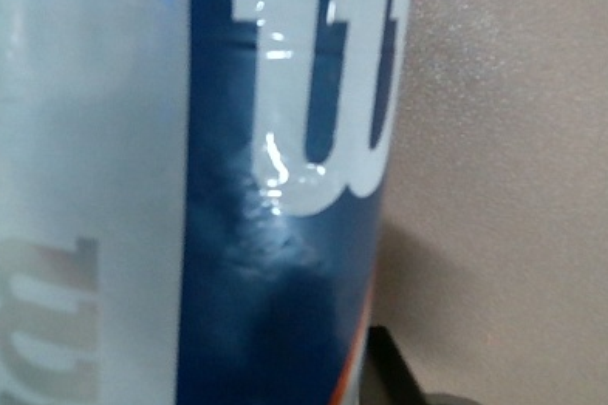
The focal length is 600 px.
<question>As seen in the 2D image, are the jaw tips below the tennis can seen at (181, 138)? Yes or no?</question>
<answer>Yes.</answer>
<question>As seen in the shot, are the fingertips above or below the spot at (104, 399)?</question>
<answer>Above.</answer>
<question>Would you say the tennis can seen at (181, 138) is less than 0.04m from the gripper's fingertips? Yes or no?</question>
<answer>No.</answer>
